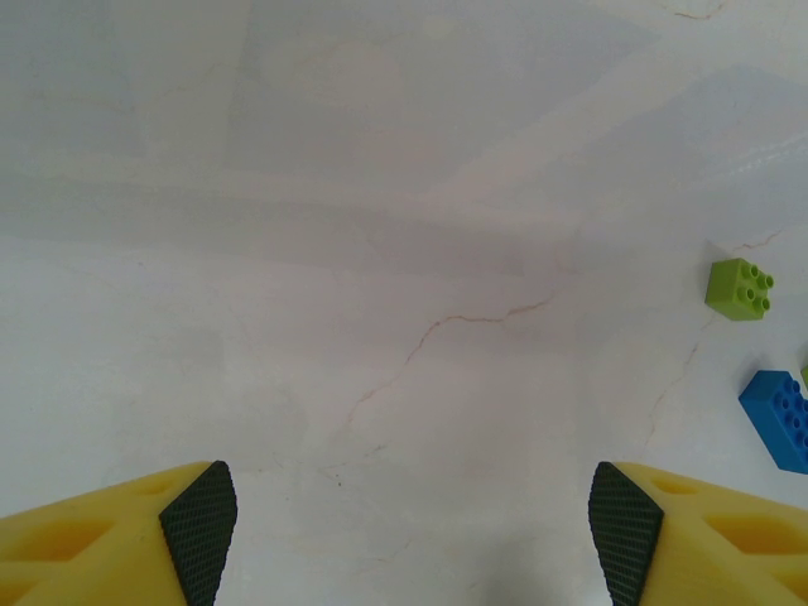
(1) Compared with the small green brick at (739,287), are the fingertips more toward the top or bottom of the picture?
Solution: Bottom
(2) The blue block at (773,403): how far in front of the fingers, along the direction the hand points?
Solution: 7.5 inches
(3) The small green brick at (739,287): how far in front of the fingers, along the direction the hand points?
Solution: 8.7 inches
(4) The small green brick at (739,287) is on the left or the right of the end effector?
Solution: Right
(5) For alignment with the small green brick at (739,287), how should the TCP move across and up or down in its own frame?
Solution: Right: 8.3 inches, down: 2.2 inches
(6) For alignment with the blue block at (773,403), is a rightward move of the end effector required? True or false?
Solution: True
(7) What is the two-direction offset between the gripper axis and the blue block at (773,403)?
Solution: Right: 9.3 inches, down: 4.9 inches
